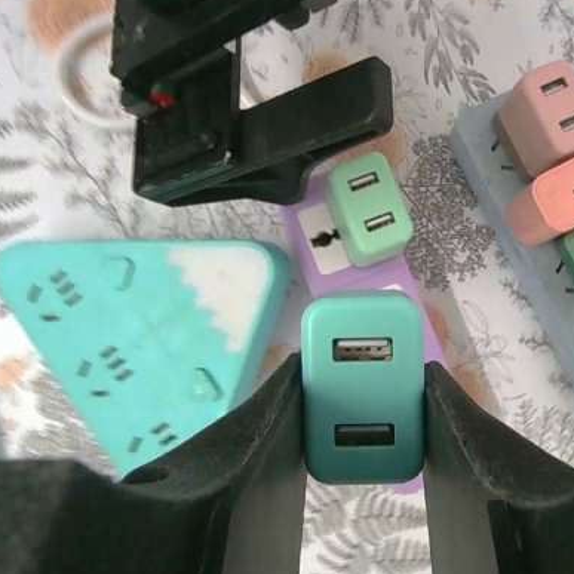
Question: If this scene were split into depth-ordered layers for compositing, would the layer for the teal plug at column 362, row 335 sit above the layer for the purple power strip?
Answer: yes

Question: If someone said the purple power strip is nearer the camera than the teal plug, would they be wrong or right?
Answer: wrong

